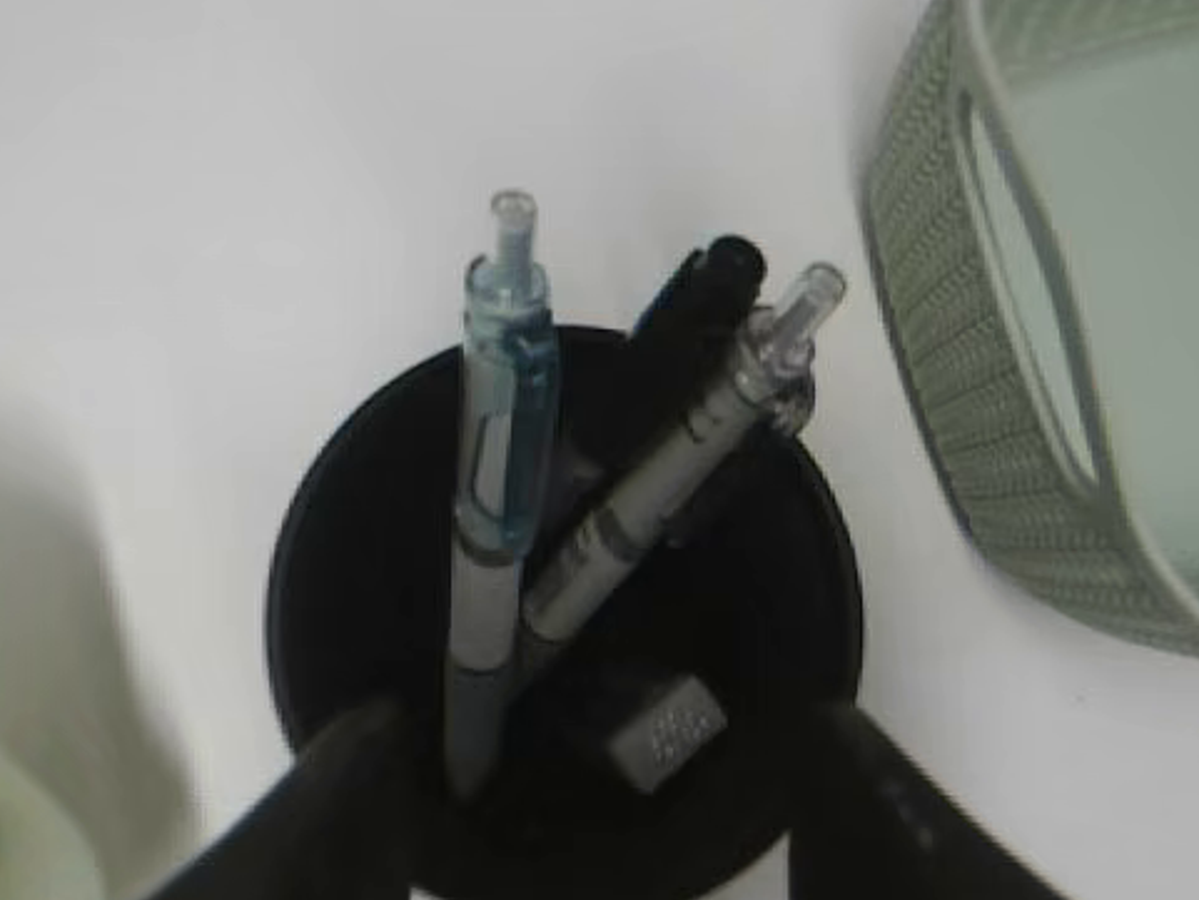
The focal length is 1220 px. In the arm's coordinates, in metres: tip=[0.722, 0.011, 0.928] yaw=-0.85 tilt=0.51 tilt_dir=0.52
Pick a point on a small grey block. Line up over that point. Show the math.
Small grey block: at (664, 731)
Where the gripper would land: (537, 742)
Gap right in the picture ≈ 0.018 m
Gap up in the picture ≈ 0.003 m
Picture right, in the arm's axes = (cos(yaw), sin(yaw)) = (cos(-0.85), sin(-0.85)) = (0.660, -0.751)
Picture up, in the arm's axes = (-sin(yaw), cos(yaw)) = (0.751, 0.660)
Move = gap right · picture right + gap up · picture up = 0.018 · (0.660, -0.751) + 0.003 · (0.751, 0.660) = (0.014, -0.012) m
New position = tip + move = (0.722, 0.011) + (0.014, -0.012) = (0.736, -0.001) m
Distance to move = √(0.014² + (-0.012)²) = 0.018 m
Already lined up (within 0.02 m)? 0.018 < 0.02, so yes
